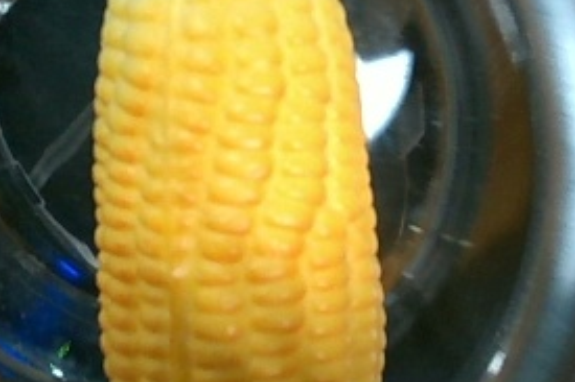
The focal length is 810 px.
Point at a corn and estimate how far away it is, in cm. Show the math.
Pixel: (235, 249)
Endpoints: (97, 203), (370, 189)
Span in pixels = √((370 - 97)² + (203 - 189)²) = 273 px
Actual span ≈ 4.3 cm
Depth = focal length · actual span / span in pixels = 810 · 4.3 / 273 = 12.8 cm
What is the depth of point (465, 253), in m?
0.222
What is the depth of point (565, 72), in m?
0.192
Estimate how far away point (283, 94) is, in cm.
11.8
